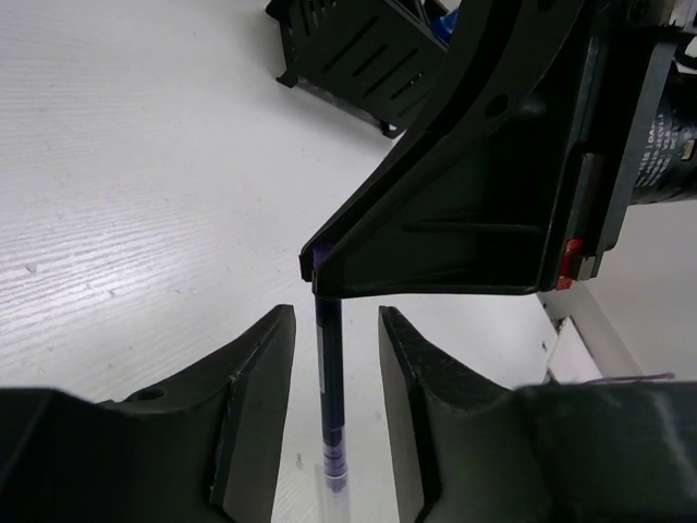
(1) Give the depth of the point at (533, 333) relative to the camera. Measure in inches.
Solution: 25.8 inches.
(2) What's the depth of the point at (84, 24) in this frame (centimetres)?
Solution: 30.1 centimetres.
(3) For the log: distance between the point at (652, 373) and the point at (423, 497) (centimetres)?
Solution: 86.0 centimetres.
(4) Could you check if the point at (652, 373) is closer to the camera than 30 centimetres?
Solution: No.
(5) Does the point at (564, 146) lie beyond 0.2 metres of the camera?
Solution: No.
